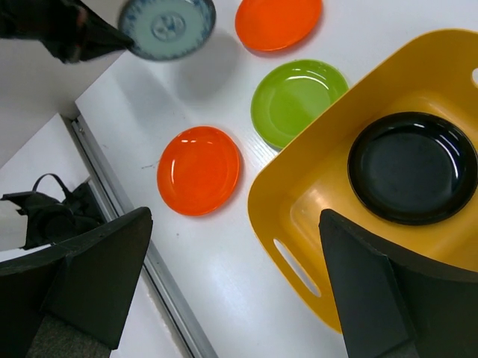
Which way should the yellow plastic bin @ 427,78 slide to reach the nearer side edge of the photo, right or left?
Right
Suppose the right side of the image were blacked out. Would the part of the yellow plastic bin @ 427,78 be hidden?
Yes
